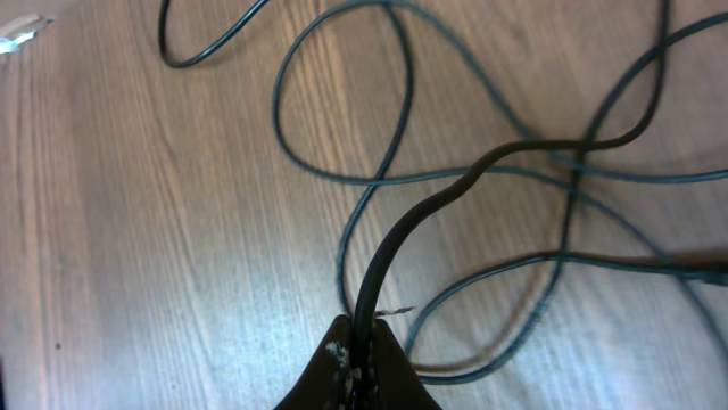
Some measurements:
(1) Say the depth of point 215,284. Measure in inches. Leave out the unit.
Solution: 11.6
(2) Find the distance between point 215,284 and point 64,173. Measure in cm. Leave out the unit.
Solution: 21.1
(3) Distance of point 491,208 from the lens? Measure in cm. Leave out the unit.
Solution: 23.0
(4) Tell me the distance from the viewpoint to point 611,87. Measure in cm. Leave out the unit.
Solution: 21.3
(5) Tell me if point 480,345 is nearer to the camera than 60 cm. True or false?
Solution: true
